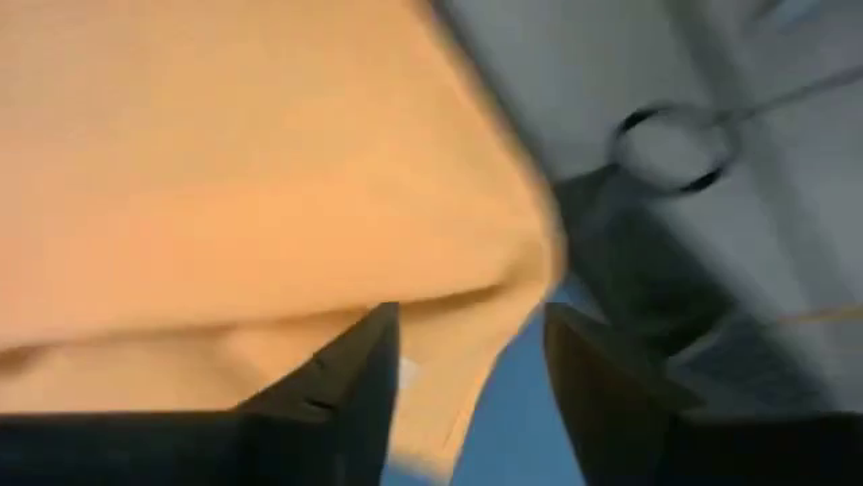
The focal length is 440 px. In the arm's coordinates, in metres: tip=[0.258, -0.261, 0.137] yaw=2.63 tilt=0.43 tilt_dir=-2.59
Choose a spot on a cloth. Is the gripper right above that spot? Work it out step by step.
Cloth: at (267, 177)
Spot straight below the gripper: (400, 281)
Offset right in the picture ≈ -0.071 m
Offset up in the picture ≈ 0.055 m
Picture right, in the arm's axes = (cos(yaw), sin(yaw)) = (cos(2.63), sin(2.63)) = (-0.872, 0.490)
Picture up, in the arm's axes = (-sin(yaw), cos(yaw)) = (-0.490, -0.872)
Move = offset right · picture right + offset up · picture up = -0.071 · (-0.872, 0.490) + 0.055 · (-0.490, -0.872) = (0.035, -0.083) m
Target = tip + move = (0.258, -0.261) + (0.035, -0.083) = (0.293, -0.344) m
Length of the move = √(0.035² + (-0.083)²) = 0.090 m
Lined up (within 0.02 m)? 0.090 ≥ 0.02, so no
